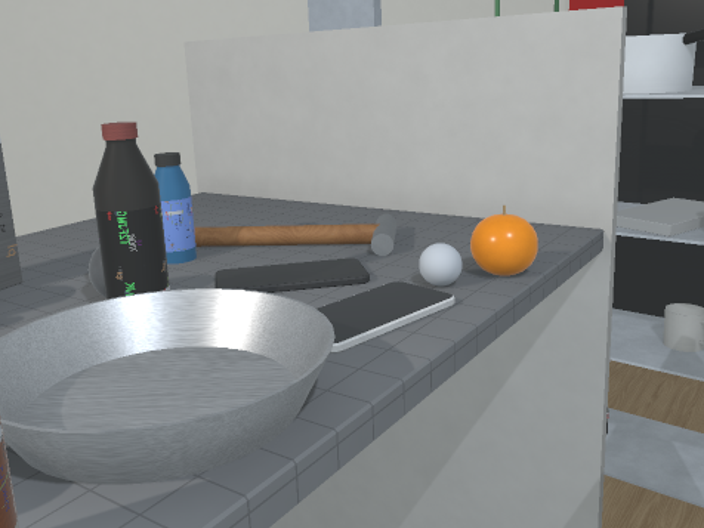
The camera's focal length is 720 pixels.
line length the ball near (x=440, y=264) to the spot at pixel (x=679, y=116)	200.8 cm
distance camera to the phone near (x=380, y=311)	63.3 cm
estimated depth of the spot at pixel (x=377, y=147)	107.6 cm
the pan near (x=157, y=382) distance from lens	51.8 cm
far object the bottle near (x=175, y=209) vs the ball near (x=440, y=264)	the bottle
excess range of the spot at pixel (x=679, y=116) relative to the spot at pixel (x=494, y=513)	124.8 cm
